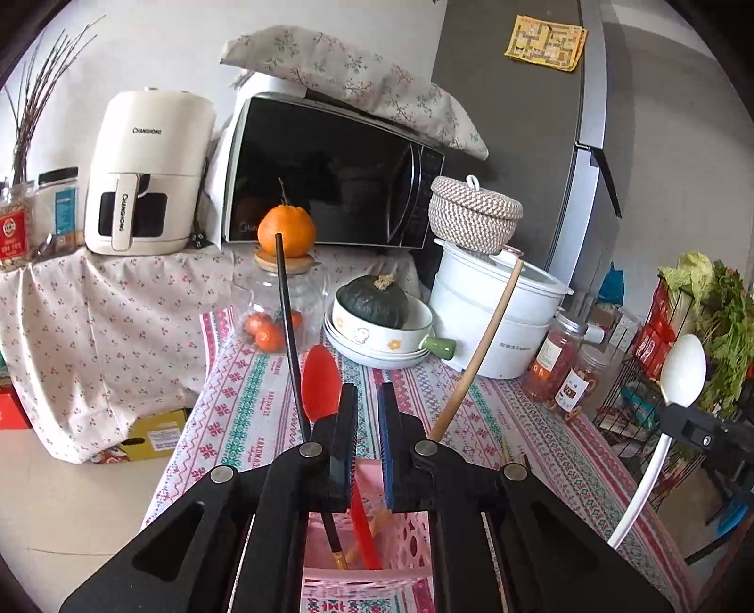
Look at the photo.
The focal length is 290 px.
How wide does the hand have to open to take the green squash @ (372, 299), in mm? 100 millimeters
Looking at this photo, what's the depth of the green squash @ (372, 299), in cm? 39.7 centimeters
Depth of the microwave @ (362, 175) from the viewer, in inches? 20.2 inches
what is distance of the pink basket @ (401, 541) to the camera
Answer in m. 0.148 meters
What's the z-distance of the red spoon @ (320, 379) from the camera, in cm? 15.4 centimeters
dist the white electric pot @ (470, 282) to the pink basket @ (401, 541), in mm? 350 millimeters
